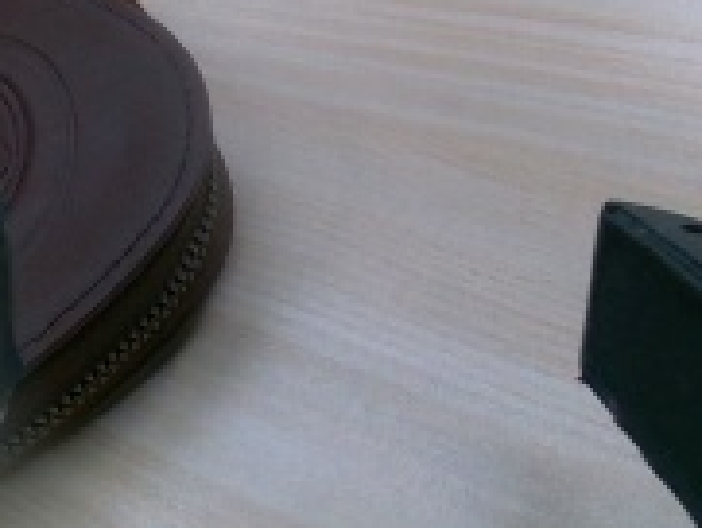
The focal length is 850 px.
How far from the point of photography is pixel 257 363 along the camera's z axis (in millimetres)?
154

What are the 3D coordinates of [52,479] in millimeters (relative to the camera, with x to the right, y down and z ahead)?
(-52, 38, 145)

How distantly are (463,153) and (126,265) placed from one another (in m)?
0.077

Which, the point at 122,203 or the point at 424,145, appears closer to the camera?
the point at 122,203

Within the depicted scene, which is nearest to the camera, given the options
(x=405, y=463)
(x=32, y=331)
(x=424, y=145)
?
(x=32, y=331)

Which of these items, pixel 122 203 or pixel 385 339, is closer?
pixel 122 203

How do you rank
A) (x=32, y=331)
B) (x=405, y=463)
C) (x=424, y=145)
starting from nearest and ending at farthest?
1. (x=32, y=331)
2. (x=405, y=463)
3. (x=424, y=145)

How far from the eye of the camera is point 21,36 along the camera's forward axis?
0.151 m

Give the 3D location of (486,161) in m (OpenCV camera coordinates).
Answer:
(0.026, -0.021, 0.173)

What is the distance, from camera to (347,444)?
0.147 meters

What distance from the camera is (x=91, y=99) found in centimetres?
14.2

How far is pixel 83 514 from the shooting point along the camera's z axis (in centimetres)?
14.2

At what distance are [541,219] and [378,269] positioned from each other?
0.032 m

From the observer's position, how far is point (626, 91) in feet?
0.586

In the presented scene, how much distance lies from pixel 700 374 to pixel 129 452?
0.317ft

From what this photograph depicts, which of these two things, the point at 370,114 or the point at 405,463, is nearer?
the point at 405,463

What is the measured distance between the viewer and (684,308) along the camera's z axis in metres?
0.087

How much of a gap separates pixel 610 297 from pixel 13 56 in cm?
11.2

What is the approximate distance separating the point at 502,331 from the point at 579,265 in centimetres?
2.0

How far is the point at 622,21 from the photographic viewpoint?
188 mm

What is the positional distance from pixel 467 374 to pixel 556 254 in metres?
0.029

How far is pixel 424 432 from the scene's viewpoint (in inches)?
5.79

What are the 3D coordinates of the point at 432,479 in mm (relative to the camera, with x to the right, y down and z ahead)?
(12, 35, 143)
